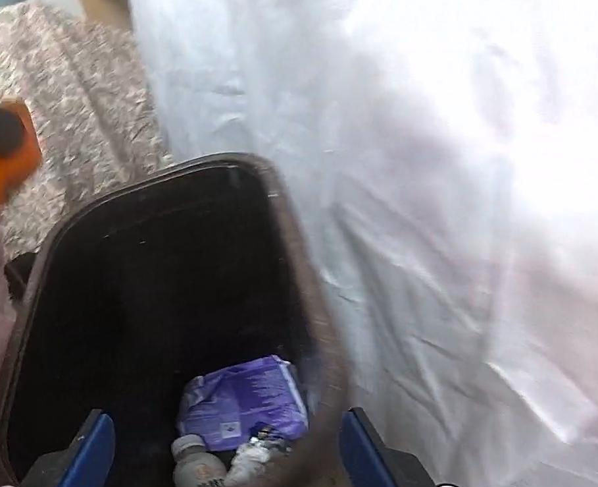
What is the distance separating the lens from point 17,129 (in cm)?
12.0

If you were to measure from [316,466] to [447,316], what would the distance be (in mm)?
102

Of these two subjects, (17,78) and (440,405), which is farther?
(17,78)

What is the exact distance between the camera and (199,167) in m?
0.35

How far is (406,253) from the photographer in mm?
217

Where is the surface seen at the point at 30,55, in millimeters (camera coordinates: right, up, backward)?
(-456, 368, -560)

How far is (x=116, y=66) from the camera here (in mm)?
688

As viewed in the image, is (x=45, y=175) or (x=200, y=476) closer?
(x=200, y=476)

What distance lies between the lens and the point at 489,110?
0.14m

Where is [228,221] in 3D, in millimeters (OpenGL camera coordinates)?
(-65, 21, -375)

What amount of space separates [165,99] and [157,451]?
0.44 meters

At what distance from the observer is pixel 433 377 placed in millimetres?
231

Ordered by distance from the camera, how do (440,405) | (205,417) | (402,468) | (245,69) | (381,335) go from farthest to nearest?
(205,417) → (245,69) → (381,335) → (440,405) → (402,468)

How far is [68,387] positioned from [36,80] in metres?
0.60

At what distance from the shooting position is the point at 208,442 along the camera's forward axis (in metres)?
0.42

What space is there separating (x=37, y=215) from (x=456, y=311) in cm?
76.0

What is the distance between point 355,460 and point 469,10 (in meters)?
0.17

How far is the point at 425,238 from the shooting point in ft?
0.65

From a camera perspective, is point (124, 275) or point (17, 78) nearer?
point (124, 275)

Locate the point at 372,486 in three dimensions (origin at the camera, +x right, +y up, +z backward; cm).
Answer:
(1.9, -5.5, -8.2)

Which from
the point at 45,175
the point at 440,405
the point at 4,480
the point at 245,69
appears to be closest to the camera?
the point at 4,480

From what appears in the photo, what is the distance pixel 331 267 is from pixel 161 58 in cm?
33.9

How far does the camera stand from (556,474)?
0.475ft
